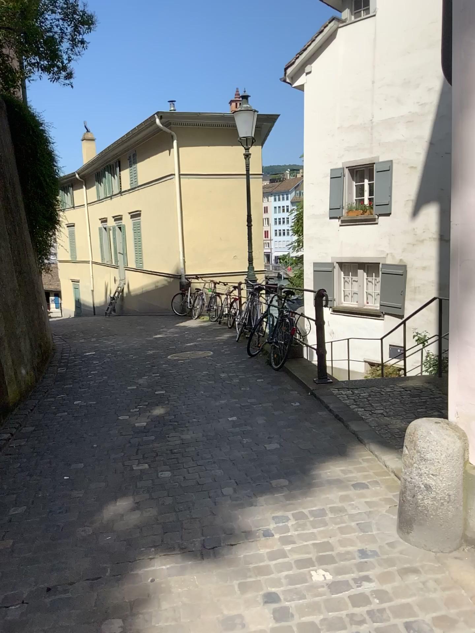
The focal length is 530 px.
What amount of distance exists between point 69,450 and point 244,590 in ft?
7.57

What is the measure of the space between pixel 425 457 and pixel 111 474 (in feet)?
6.80

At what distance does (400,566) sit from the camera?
7.43ft

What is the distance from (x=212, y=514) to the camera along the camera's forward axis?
9.29 ft

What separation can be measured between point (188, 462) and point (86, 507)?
0.77 m

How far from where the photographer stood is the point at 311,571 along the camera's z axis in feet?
7.45

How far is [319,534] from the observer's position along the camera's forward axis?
2551 millimetres

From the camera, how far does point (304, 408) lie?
4.67 m

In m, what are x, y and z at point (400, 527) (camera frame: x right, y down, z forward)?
(0.76, 0.99, 2.48)

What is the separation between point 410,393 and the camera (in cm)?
455

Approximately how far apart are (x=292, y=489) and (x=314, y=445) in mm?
718

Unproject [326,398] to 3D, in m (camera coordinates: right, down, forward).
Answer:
(0.81, 0.77, 4.84)

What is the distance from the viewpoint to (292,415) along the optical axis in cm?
448

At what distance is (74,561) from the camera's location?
250 centimetres

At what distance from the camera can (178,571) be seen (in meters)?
2.35

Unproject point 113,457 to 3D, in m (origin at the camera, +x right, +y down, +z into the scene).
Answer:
(-0.90, 1.03, 3.81)
